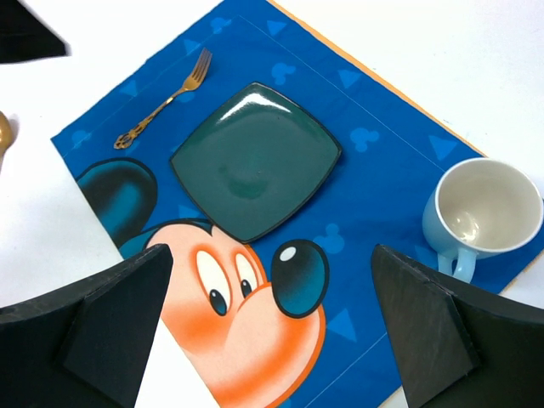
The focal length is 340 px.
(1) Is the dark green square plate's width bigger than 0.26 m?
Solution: No.
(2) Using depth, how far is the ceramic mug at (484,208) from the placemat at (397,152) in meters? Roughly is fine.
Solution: Somewhere around 0.12 m.
